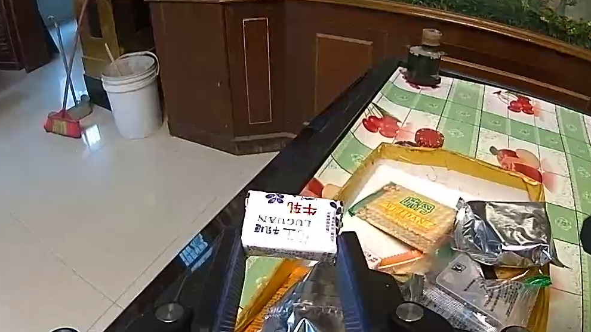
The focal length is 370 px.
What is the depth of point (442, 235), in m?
0.26
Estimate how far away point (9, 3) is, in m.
2.45
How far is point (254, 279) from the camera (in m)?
0.27
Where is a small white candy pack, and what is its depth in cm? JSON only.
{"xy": [291, 231], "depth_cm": 11.7}
